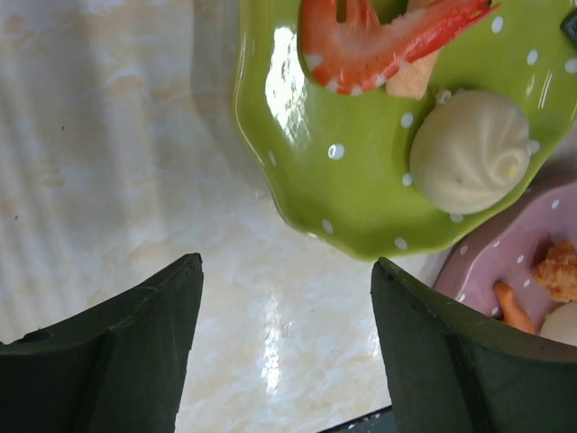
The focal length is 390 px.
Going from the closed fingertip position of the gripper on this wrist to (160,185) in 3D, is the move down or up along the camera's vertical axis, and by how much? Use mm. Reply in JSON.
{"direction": "up", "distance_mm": 32}

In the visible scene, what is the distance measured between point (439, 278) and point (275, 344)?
0.385 feet

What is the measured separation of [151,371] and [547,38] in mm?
232

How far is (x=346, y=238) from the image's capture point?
0.194 m

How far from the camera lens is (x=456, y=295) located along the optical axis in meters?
0.243

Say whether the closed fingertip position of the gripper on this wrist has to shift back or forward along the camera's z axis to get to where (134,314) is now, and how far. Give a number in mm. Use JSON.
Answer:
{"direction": "back", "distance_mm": 62}

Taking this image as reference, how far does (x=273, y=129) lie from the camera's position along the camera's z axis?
0.528 ft

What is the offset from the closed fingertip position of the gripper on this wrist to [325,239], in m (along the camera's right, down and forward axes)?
(0.019, -0.009, 0.033)

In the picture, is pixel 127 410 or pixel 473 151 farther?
pixel 473 151

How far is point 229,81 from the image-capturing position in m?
0.156

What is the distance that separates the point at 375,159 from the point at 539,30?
10.5 centimetres

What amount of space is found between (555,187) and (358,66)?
165mm

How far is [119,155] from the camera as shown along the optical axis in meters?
0.151

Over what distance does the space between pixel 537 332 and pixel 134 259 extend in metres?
0.328

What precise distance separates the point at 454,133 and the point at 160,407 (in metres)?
0.155

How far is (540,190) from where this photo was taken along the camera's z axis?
236 mm

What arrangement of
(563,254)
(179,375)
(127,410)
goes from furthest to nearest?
(563,254) → (179,375) → (127,410)

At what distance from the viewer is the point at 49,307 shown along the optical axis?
166mm

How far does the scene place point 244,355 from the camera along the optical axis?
224mm

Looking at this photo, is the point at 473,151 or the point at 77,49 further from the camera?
the point at 473,151

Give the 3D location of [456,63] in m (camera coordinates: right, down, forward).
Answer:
(0.079, -0.072, 0.184)

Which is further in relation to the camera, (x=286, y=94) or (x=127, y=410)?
(x=286, y=94)

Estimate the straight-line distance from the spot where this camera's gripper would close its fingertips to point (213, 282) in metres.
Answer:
0.059

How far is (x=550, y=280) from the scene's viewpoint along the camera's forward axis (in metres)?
0.264

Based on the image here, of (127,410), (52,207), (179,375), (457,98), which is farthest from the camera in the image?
(457,98)

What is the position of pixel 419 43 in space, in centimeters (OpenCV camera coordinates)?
(4.9, -6.5, 14.6)

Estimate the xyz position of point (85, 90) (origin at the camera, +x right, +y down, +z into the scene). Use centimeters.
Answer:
(-7.3, -4.5, 13.7)
